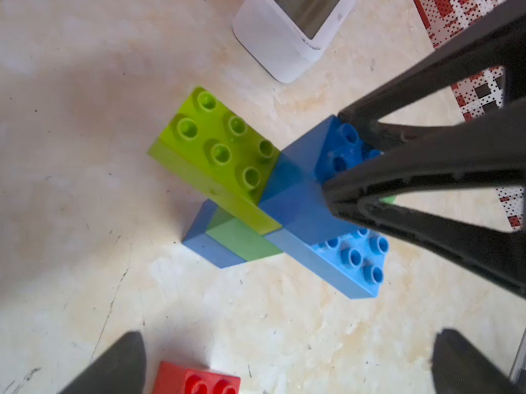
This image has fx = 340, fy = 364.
how much distance between gripper fingers and the green brick at <208, 147>
Answer in a sentence. Answer: From the fingertips, the distance to the green brick at <208, 147> comes to 0.077 m.
how much distance between gripper fingers and the white clock
Answer in a sentence. Answer: From the fingertips, the distance to the white clock comes to 0.261 m.
how much distance between gripper fingers and the blue brick at <345, 260>
Answer in a sentence. Answer: From the fingertips, the distance to the blue brick at <345, 260> comes to 0.065 m.
